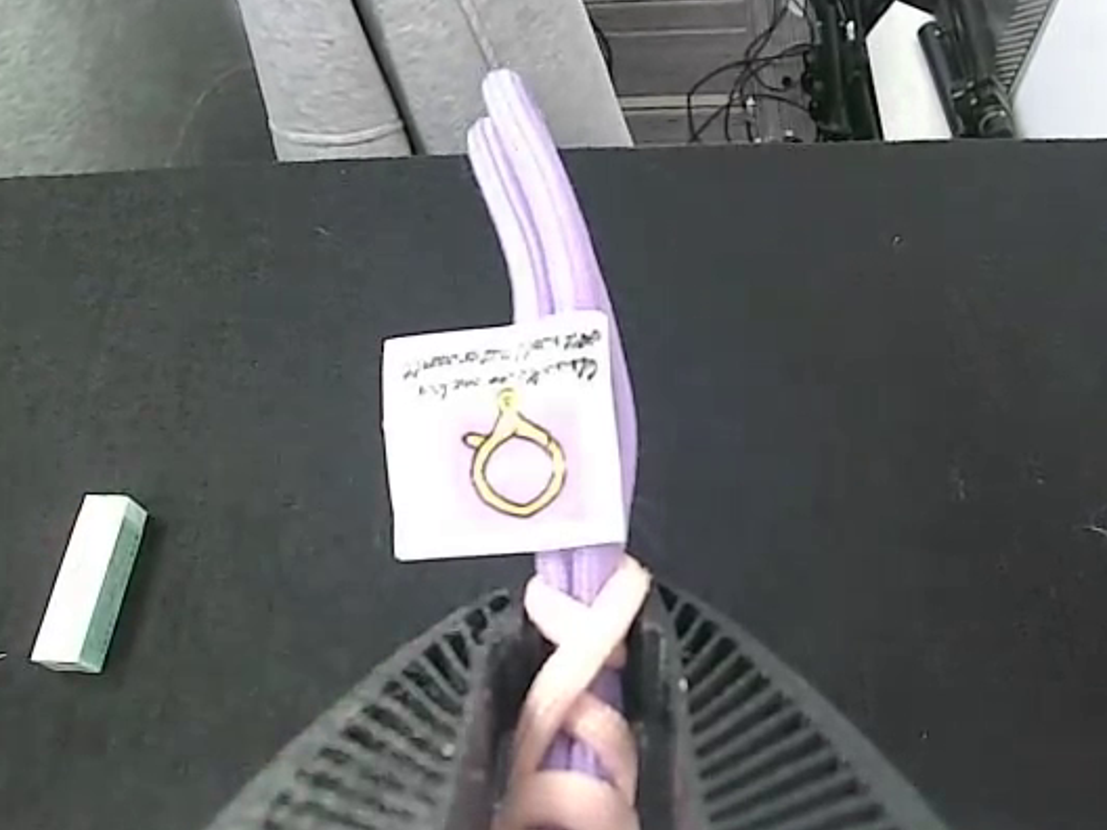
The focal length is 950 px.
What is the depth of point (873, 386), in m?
0.361
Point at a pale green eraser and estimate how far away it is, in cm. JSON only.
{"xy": [89, 577], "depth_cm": 33.4}
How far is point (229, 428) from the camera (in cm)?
36.9
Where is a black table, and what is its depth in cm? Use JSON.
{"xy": [980, 372], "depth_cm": 36.1}
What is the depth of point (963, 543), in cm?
33.6
